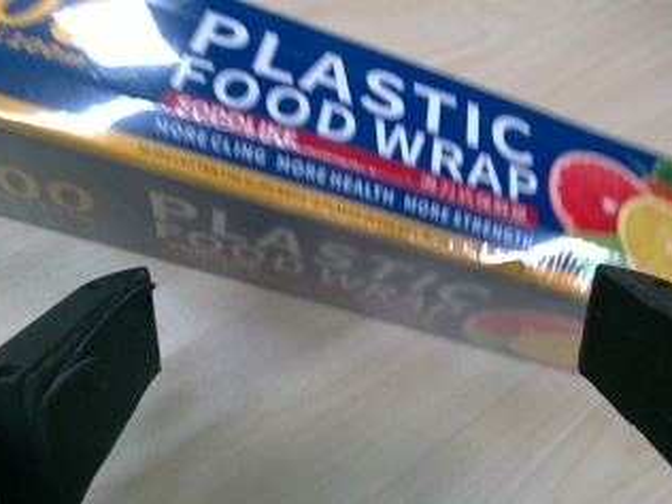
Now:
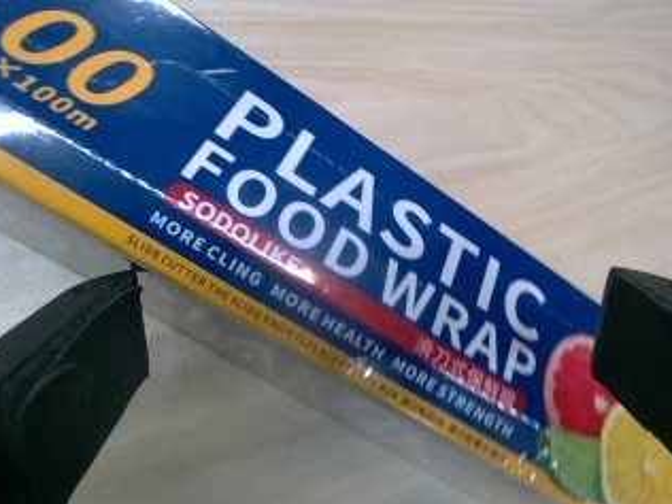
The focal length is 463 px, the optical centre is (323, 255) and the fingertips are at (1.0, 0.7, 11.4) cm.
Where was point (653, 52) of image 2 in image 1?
out of view
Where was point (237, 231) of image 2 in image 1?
[232, 119]
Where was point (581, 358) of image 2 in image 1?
[579, 171]
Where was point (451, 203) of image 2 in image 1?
[419, 69]
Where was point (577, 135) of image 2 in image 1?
[535, 19]
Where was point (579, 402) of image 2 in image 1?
[588, 206]
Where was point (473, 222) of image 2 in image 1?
[444, 77]
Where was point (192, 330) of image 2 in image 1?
[221, 260]
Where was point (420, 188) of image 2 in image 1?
[388, 57]
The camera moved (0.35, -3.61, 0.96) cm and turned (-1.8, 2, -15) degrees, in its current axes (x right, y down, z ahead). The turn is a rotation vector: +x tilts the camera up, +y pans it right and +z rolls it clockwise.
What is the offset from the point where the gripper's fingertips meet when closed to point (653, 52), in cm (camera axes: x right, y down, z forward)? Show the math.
Match in image 1: out of view, so can't triangulate
Depth ≈ 24.8 cm
Right of the camera ≈ 17.9 cm
Down from the camera ≈ -11.0 cm
From the fingertips = (right, down, depth) - fingertips = (17.9, -11.0, 24.8) - (1.0, 0.7, 11.4) = (16.9, -11.7, 13.4) cm
Would the fingertips close on that exact spot? no
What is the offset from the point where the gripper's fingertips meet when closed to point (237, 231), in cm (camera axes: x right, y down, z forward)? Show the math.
Match in image 1: (232, 119)
Lens distortion: small
With the camera's turn undone = (232, 119) rotated by (1.8, -2, 15) degrees = (255, 81)
Disparity in y = 81 - 231 = -150 px
Pixels from centre = 81 - 255 = -174 px
Depth = (focal length · move down - pixels from centre · move ahead) / disparity = (463 · (-3.61) - (-174) · 0.96) / (-150) = (-1671.43 - (-167.04)) / (-150) = -1504.39 / (-150) = 10.0 cm
Right of the camera = (x - centre x) · depth / focal length = (237 - 323) · 10.0 / 463 = -1.9 cm
Down from the camera = (y - centre y) · depth / focal length = (231 - 255) · 10.0 / 463 = -0.5 cm
From the fingertips = (right, down, depth) - fingertips = (-1.9, -0.5, 10.0) - (1.0, 0.7, 11.4) = (-2.9, -1.2, -1.4) cm
Would the fingertips close on that exact spot? maybe
